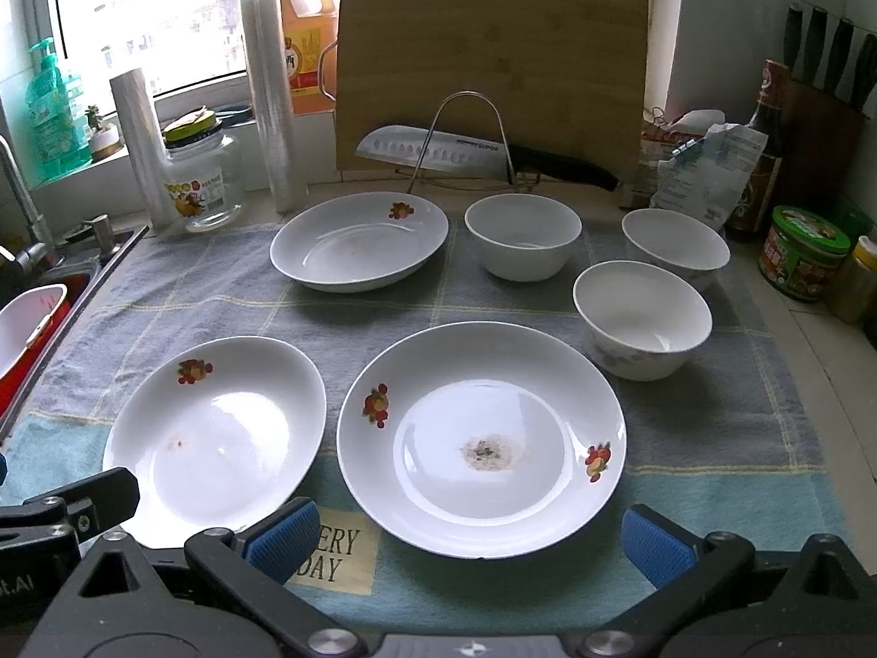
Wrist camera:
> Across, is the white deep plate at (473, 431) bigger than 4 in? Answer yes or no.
Yes.
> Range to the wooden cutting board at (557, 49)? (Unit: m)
Approximately 0.419 m.
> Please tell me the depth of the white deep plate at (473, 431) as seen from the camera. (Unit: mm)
Approximately 324 mm.
